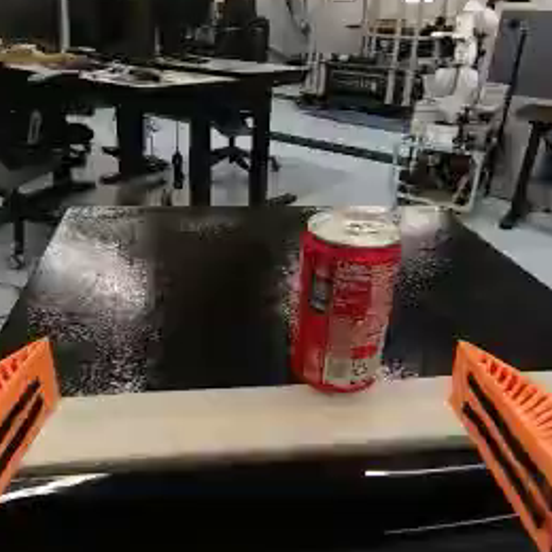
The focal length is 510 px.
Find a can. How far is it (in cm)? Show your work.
Position in the image: (345, 306)
Endpoints: (296, 292), (391, 304)
Apparent size = sqrt((391 - 296)**2 + (304 - 292)**2) = 96 px
Physical size ~ 5.5 cm
Distance = focal length * physical size / apparent size = 510 * 5.5 / 96 = 29.2 cm
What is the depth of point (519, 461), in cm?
13.9
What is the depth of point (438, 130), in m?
2.88
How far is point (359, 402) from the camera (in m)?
0.32
